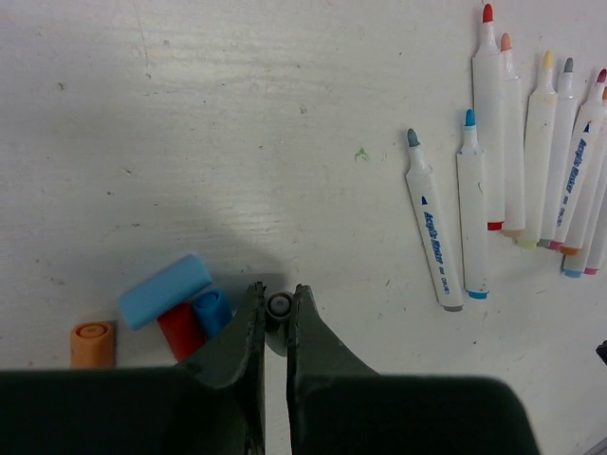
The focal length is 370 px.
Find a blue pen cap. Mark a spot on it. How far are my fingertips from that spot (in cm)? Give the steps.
Where the fingertips would meet: at (288, 291), depth ≈ 14.8 cm
Blue pen cap: at (211, 308), depth ≈ 13.3 cm
Ahead = object depth − fingertip depth = 13.3 − 14.8 = -1.5 cm
Right of the fingertips ≈ -2.7 cm
Down from the fingertips ≈ 0.4 cm
Distance = √(ahead² + right² + down²) = √((-1.5)² + (-2.7)² + 0.4²) = 3.1 cm
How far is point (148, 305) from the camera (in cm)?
12.2
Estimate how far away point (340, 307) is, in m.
0.178
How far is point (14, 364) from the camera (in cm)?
11.6
